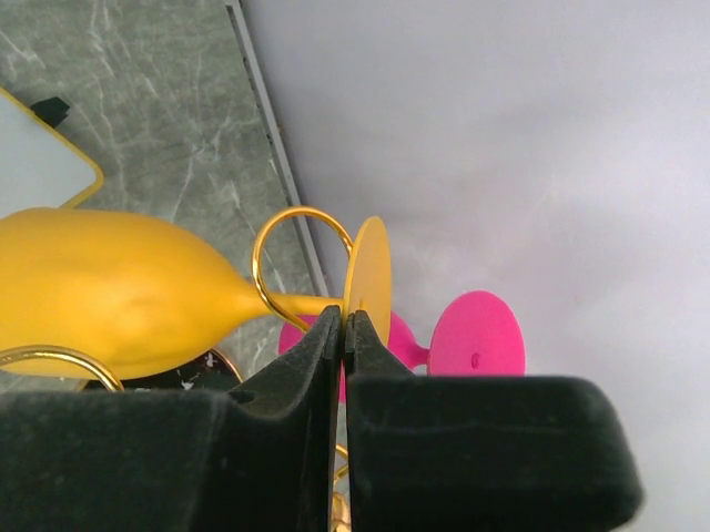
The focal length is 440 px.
Seen from the camera, pixel [476, 69] lies at a depth of thirteen inches.
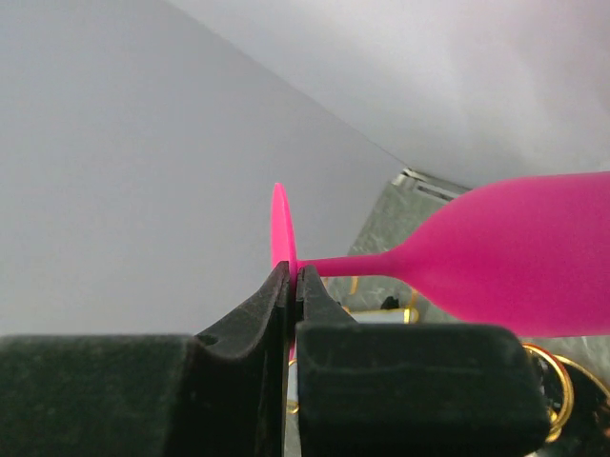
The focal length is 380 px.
Seen from the camera, pixel [64, 149] lies at a depth of twenty-two inches.
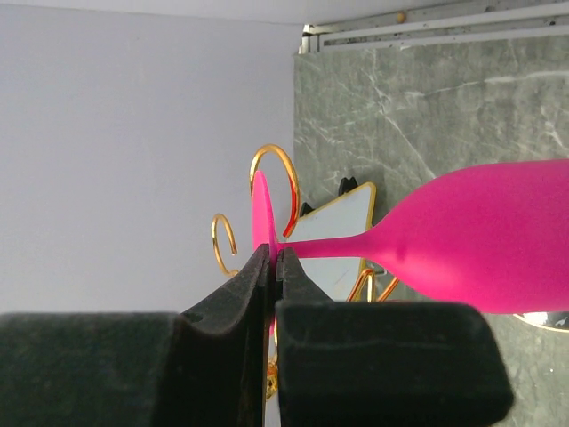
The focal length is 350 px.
Seen from the camera, pixel [315, 106] lies at a depth of twenty-five inches.
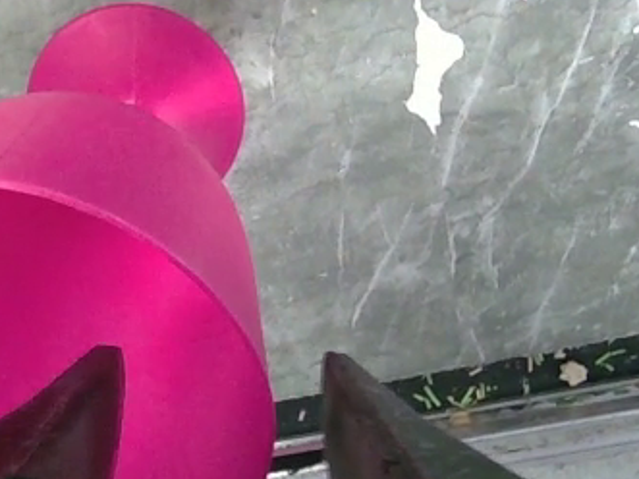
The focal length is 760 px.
Seen from the camera, pixel [35, 58] lies at a depth of ten inches.
